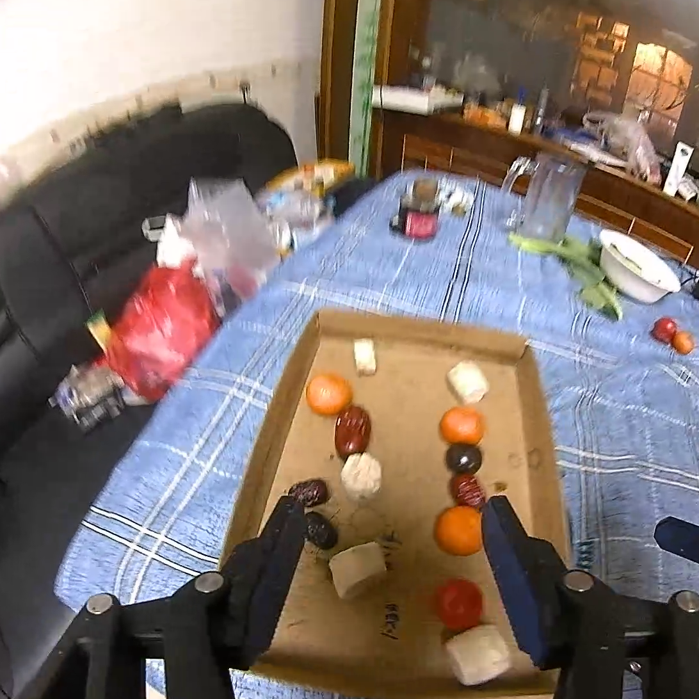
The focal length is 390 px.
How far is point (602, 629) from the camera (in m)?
0.057
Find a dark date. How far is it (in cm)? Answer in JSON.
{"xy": [354, 422], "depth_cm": 28.2}
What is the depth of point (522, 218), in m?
0.552
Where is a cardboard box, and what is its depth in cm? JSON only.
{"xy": [376, 644], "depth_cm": 20.4}
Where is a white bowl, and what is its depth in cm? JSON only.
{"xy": [628, 263], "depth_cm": 49.8}
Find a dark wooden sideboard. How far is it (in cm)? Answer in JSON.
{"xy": [440, 141], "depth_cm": 104.3}
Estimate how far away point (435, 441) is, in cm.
30.9
